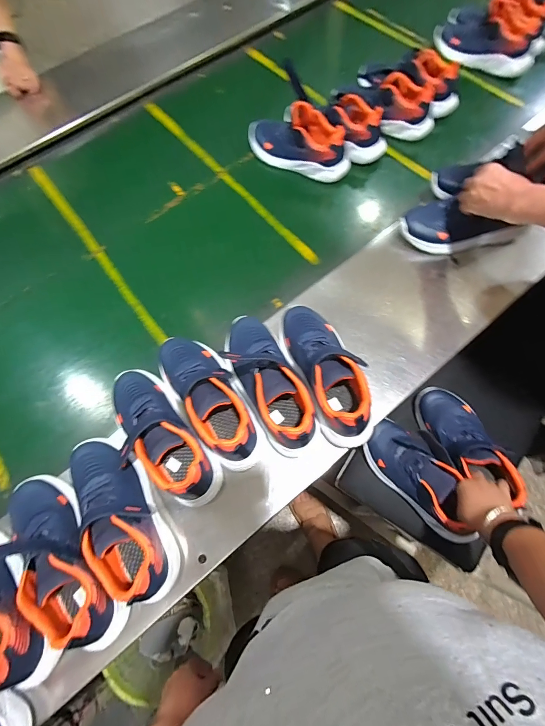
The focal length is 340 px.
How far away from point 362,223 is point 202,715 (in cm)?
88.5

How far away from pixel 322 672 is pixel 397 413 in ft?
1.860

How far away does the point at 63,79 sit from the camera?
1.063m

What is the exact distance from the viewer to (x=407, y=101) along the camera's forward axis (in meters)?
0.784

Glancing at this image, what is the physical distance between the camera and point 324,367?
0.524 m

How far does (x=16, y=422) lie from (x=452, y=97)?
1223 millimetres

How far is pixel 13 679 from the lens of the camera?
395 mm

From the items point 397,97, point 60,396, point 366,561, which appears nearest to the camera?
point 366,561

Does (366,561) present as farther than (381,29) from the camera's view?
No

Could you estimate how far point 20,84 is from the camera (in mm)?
909

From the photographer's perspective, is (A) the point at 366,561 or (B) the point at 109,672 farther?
(B) the point at 109,672

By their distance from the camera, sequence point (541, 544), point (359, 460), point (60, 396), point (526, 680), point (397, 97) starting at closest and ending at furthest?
point (526, 680) < point (541, 544) < point (60, 396) < point (359, 460) < point (397, 97)

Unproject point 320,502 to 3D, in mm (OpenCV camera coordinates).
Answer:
(162, 472, 1147)

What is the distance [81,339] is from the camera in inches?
26.20

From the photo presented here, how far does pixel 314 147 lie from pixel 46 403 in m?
0.745

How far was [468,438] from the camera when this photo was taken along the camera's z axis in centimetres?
61.3

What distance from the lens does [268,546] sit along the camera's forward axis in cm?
117.7

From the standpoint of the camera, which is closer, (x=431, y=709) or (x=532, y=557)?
(x=431, y=709)

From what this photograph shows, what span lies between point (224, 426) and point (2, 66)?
1.160m

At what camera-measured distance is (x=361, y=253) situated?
68.6cm

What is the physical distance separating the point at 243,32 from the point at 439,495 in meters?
1.461

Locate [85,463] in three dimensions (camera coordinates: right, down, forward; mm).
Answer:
(-282, 152, 512)

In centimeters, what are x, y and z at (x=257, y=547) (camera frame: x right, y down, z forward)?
(-5.3, 63.6, 116.8)
